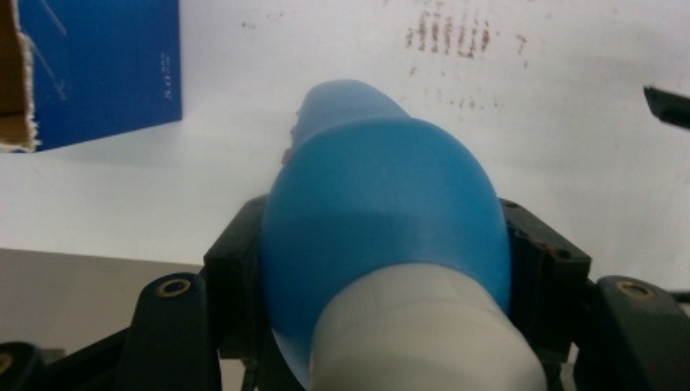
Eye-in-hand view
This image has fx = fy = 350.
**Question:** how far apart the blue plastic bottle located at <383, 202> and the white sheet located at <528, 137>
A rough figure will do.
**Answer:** Somewhere around 317 millimeters.

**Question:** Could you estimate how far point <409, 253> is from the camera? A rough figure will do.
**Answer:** 68 millimeters or so.

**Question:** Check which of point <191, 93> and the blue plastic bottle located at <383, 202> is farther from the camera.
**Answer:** My answer is point <191, 93>.

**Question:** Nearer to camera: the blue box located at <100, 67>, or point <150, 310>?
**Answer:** That's point <150, 310>.

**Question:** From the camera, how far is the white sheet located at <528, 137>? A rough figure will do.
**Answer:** The camera is 335 millimeters from the white sheet located at <528, 137>.

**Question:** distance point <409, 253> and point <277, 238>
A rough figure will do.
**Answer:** 28 millimeters

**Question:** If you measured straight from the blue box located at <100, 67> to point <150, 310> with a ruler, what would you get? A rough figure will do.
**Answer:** 177 millimeters

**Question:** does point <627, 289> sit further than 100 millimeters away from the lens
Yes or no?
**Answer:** no

